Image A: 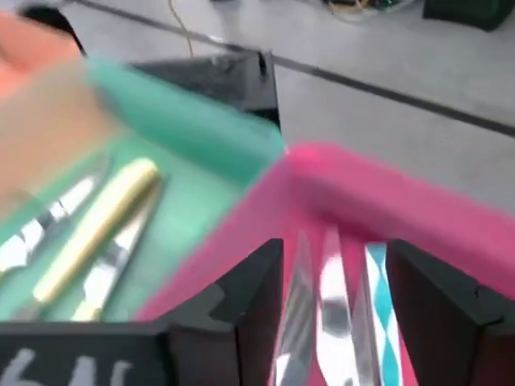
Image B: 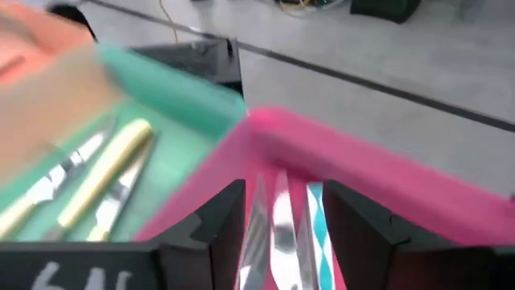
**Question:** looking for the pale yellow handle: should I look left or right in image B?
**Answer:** left

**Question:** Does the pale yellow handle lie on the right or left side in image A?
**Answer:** left

